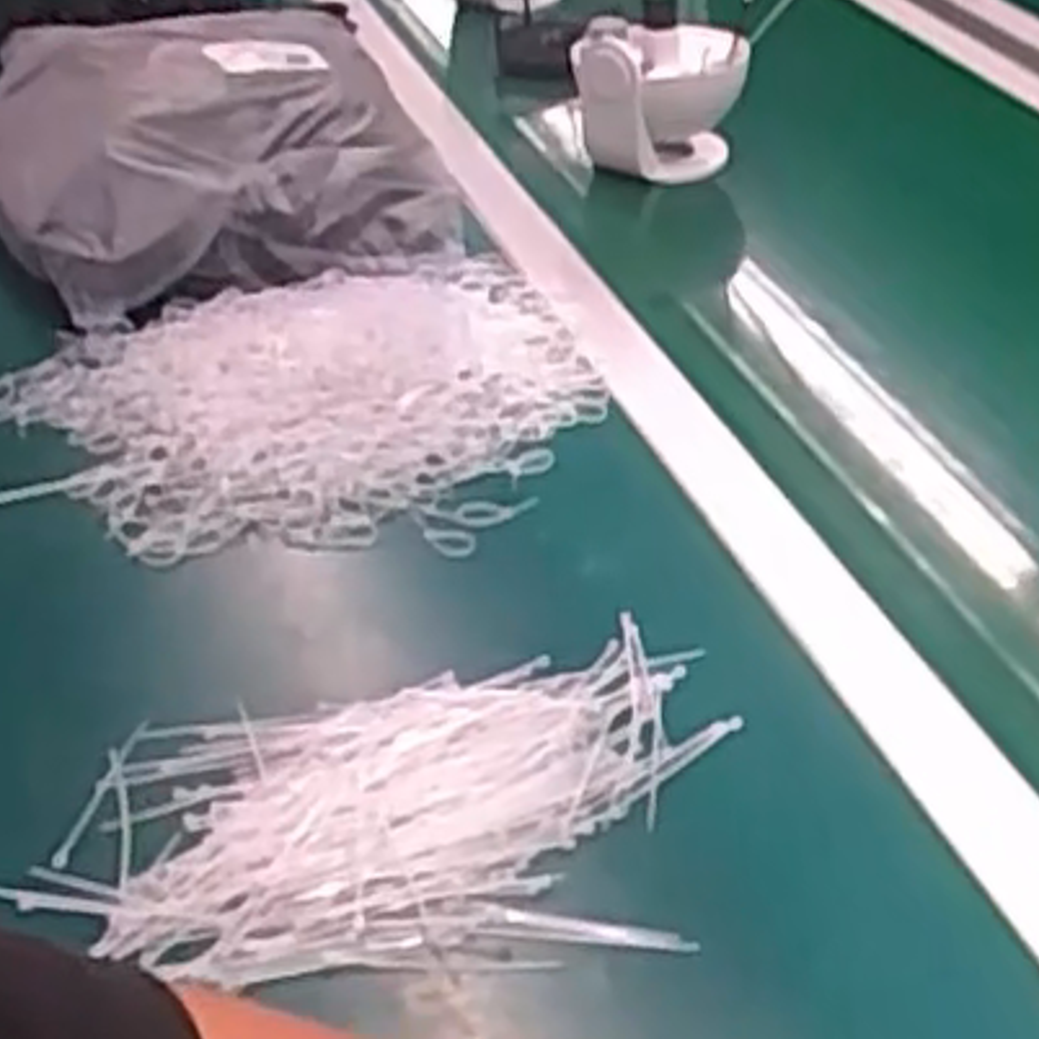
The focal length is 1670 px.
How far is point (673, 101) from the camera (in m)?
1.114
